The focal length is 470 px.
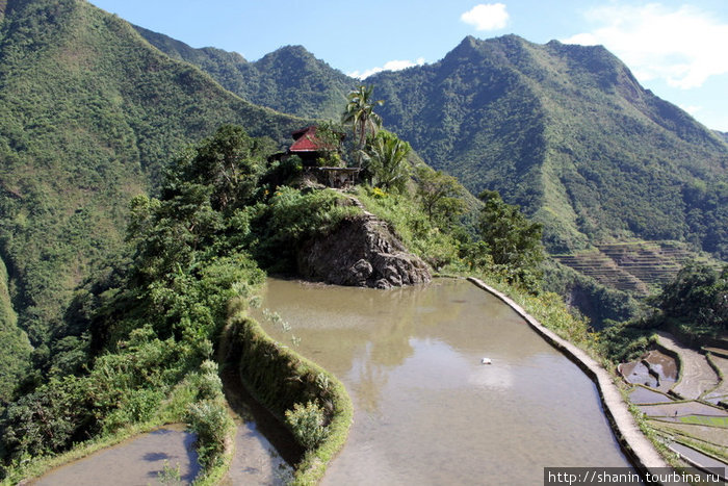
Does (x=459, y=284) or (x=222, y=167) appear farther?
(x=222, y=167)

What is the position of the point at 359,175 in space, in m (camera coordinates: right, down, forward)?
(-0.24, -3.52, 24.44)

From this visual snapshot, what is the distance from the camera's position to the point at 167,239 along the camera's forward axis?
18250mm

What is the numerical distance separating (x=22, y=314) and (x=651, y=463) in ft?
266

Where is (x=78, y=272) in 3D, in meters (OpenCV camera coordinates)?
(-43.24, 4.41, 71.06)

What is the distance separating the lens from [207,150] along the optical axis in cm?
2417

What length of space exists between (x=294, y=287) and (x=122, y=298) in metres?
9.60

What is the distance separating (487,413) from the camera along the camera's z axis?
7906 mm

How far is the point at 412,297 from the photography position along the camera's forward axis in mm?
15773

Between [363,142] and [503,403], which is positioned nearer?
[503,403]

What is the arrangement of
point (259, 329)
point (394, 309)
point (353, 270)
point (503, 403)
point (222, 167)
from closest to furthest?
point (503, 403)
point (259, 329)
point (394, 309)
point (353, 270)
point (222, 167)

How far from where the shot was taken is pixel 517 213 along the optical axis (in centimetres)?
2852

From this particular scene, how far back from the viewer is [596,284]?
256 ft

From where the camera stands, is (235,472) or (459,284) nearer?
(235,472)

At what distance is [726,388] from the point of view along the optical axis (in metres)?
31.8

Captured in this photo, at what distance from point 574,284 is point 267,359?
256 feet

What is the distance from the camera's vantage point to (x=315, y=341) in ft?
36.8

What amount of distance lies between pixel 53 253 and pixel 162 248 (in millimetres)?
67247

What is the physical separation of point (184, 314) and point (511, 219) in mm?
20115

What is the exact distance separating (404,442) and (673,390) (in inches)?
1205

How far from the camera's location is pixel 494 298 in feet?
52.0

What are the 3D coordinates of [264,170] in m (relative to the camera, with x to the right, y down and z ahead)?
(-5.31, -3.89, 25.08)

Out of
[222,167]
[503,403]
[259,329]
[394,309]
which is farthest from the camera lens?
[222,167]
